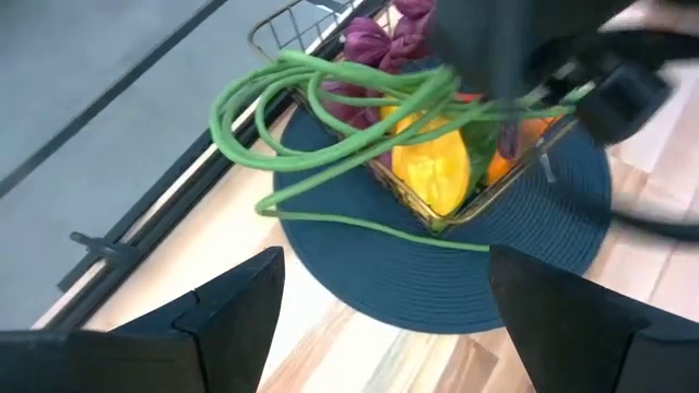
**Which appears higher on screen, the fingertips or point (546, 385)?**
the fingertips

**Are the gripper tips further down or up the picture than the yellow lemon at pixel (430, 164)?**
down

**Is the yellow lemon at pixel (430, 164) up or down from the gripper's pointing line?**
down

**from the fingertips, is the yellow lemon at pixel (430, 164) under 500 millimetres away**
yes

